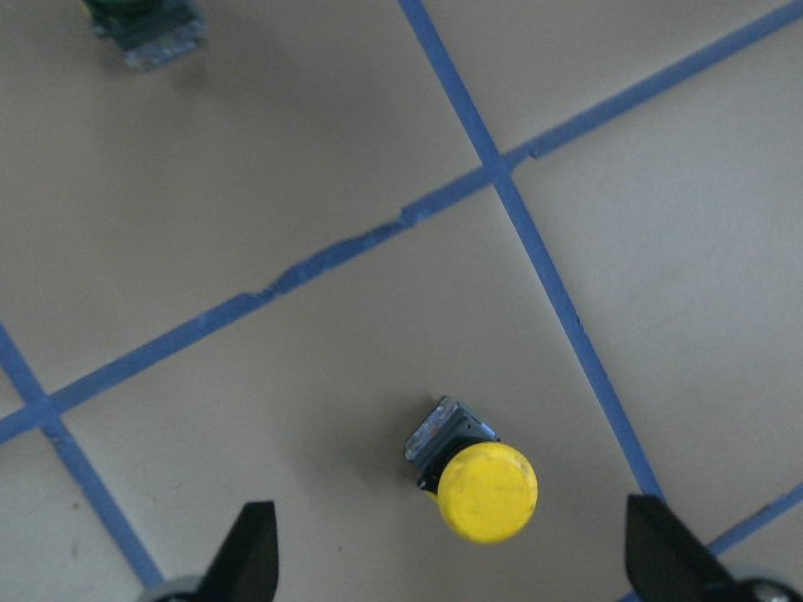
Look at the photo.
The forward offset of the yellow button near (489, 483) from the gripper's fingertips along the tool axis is 2.3 in.
